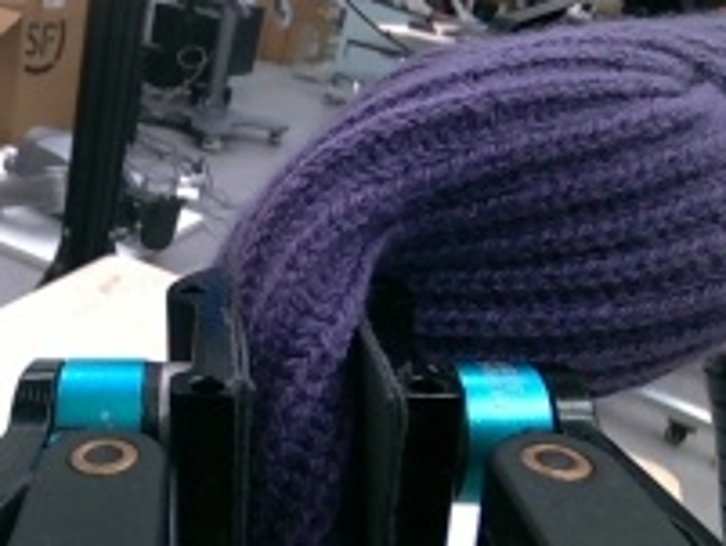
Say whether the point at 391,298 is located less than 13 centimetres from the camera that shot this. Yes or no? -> yes
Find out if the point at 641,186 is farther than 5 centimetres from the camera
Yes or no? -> yes
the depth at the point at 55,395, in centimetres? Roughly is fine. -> 8
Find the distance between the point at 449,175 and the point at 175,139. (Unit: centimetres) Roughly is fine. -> 363
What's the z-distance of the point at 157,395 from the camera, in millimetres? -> 84
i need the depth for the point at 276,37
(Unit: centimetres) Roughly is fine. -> 508
